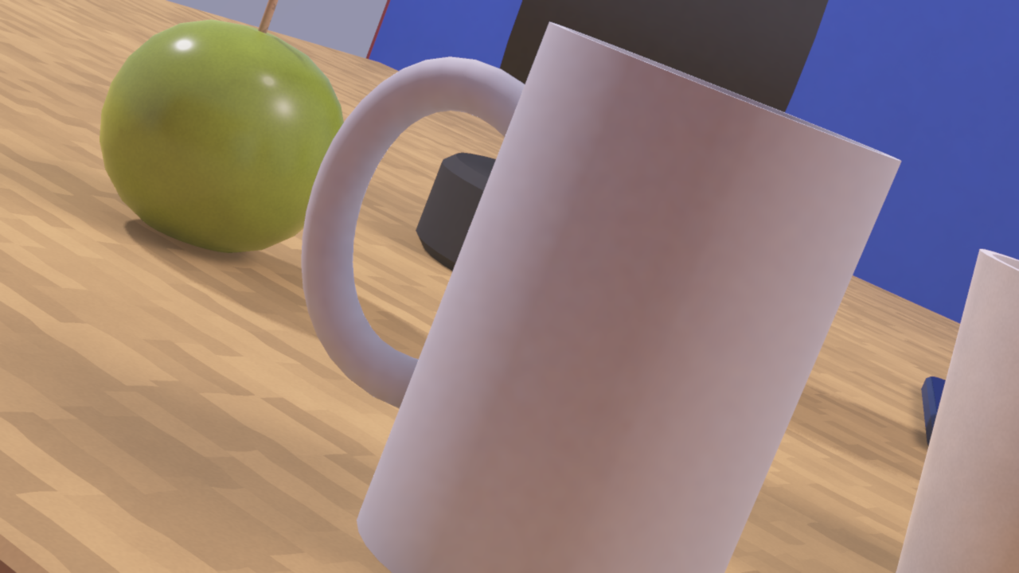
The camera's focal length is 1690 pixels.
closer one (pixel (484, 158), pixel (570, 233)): pixel (570, 233)
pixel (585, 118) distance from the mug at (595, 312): 3.1cm
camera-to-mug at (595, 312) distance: 27.0cm
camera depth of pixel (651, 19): 56.8cm
